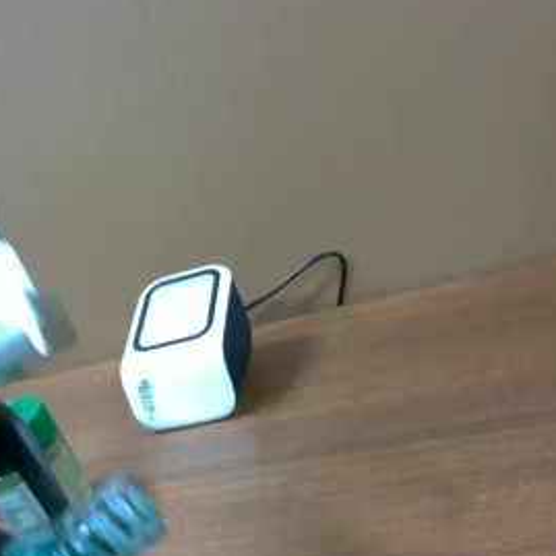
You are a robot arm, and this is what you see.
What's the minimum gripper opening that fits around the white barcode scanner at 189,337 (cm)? It measures about 10.4 cm.
